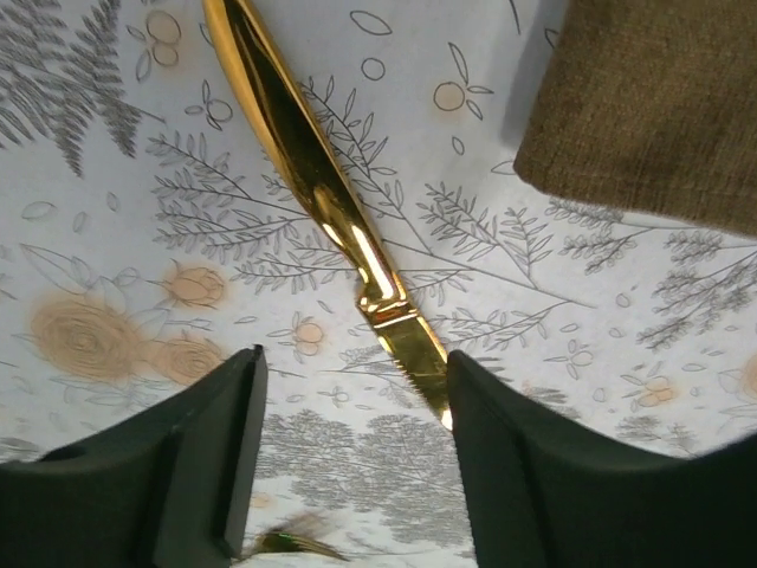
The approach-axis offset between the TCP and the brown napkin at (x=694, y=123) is 2.4 centimeters.
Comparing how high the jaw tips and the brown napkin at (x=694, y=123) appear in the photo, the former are lower.
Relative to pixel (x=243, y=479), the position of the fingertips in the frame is higher.
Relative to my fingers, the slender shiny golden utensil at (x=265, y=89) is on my left.
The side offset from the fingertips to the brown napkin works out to 8.0 centimeters to the right.
